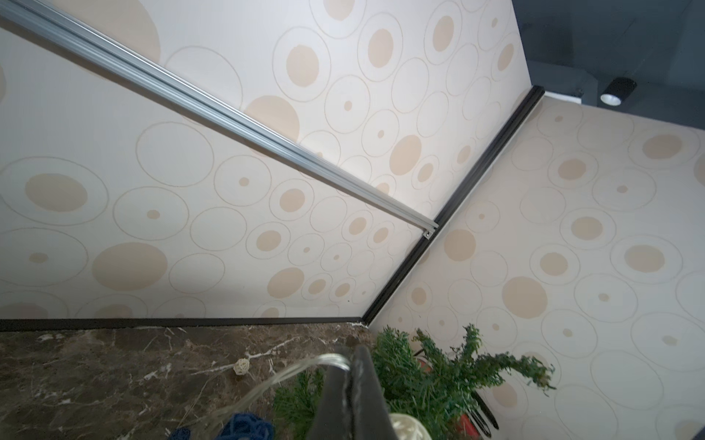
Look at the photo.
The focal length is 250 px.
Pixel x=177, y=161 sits 40.5 cm from the camera.
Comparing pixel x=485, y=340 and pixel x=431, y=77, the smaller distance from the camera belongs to pixel x=431, y=77.
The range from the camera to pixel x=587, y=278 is 60.4 cm.
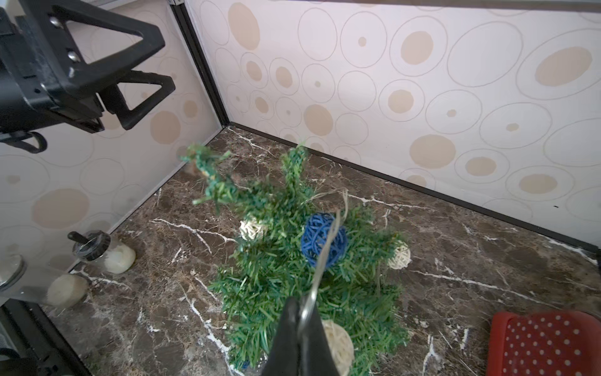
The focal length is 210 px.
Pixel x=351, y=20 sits 44.6 cm from the camera.
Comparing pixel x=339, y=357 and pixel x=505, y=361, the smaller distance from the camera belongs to pixel x=339, y=357.
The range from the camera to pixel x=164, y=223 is 60.8 cm.
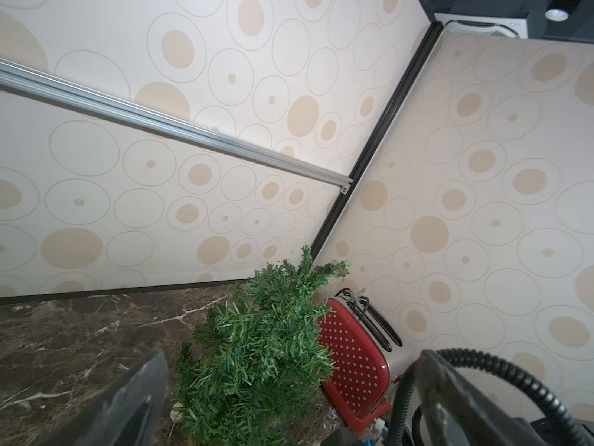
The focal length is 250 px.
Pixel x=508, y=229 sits 62.7 cm from the camera.
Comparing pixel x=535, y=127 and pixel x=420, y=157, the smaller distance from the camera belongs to pixel x=535, y=127.
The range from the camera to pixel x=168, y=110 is 50.7 cm.
